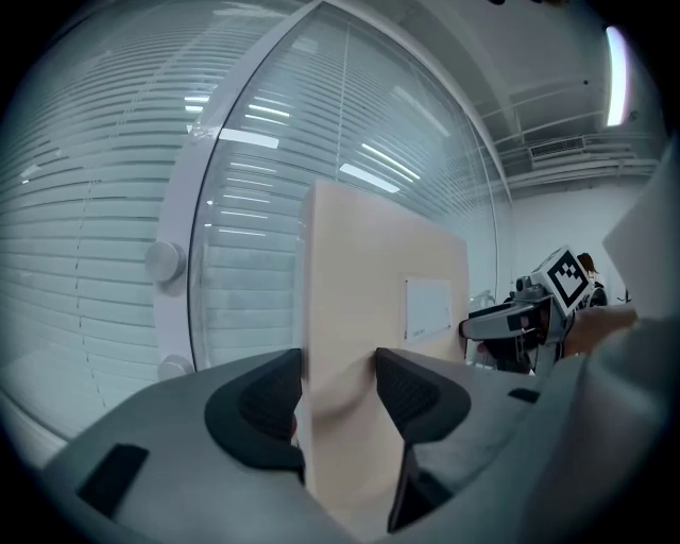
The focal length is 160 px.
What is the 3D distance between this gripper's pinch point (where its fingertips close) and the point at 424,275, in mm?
79

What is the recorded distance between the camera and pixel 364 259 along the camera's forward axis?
102 mm

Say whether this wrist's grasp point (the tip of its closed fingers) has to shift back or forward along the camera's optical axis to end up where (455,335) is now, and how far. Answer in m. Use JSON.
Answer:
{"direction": "forward", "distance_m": 0.034}

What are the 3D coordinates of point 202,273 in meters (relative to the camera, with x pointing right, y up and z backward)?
(-0.130, -0.001, -0.124)

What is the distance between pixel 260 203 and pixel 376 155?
21.4 centimetres

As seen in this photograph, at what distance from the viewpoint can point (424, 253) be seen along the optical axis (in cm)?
12.2

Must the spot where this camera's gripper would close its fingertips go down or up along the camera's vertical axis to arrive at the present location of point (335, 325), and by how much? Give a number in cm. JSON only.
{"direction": "up", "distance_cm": 2.1}

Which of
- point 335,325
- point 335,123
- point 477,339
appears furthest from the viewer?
point 335,123

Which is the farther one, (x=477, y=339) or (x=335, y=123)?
(x=335, y=123)

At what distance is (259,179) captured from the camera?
0.151 m

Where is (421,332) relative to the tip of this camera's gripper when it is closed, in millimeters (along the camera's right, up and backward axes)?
(58, 4, -9)

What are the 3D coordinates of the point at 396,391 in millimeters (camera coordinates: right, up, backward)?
(30, -64, -71)

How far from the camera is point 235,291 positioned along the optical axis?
0.142 meters

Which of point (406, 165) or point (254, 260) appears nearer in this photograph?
point (254, 260)

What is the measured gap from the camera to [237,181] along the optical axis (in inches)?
5.47

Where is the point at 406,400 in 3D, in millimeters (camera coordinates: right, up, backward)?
(32, -63, -63)

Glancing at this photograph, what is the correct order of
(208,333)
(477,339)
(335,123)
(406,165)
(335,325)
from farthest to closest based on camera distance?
(406,165)
(335,123)
(477,339)
(208,333)
(335,325)

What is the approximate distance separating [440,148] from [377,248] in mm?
533

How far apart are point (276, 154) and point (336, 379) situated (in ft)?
0.760

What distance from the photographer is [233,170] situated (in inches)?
5.32

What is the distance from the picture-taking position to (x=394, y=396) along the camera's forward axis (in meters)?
0.072

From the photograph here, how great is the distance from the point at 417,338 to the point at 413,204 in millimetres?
265

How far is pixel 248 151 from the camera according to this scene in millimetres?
141

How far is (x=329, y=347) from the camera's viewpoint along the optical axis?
92 millimetres

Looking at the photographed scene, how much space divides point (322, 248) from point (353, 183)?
169 millimetres

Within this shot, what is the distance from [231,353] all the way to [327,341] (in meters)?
0.124

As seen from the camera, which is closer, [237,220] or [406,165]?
[237,220]
